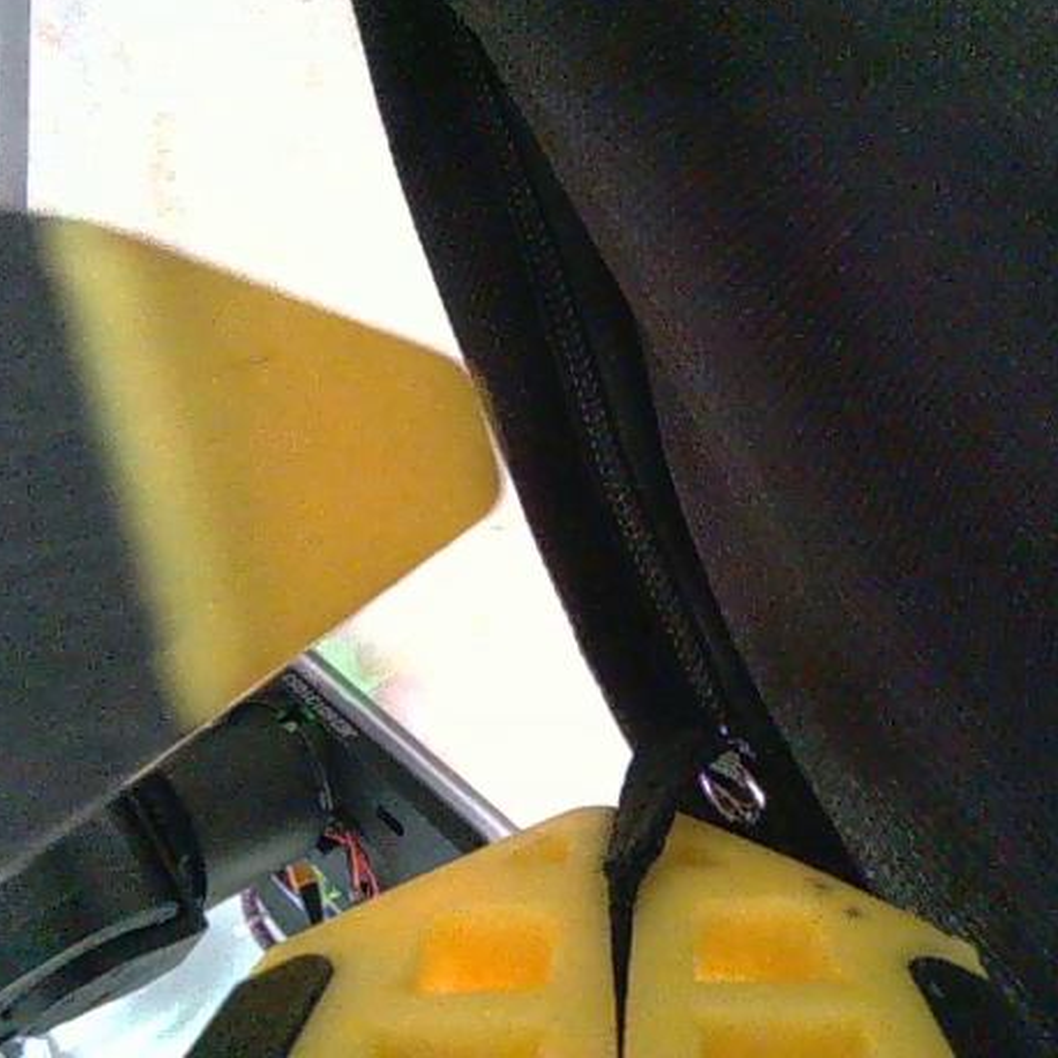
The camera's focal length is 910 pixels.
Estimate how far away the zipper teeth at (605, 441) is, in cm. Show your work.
Real size ~ 7.4 cm
Edge pixels: (501, 167), (712, 720)
Size in the image = sqrt((712 - 501)**2 + (720 - 167)**2) = 592 px
Distance from the camera = focal length * real size / size in the image = 910 * 7.4 / 592 = 11.4 cm
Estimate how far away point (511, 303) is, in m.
0.11
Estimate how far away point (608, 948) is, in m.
0.07
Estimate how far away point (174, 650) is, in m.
0.06
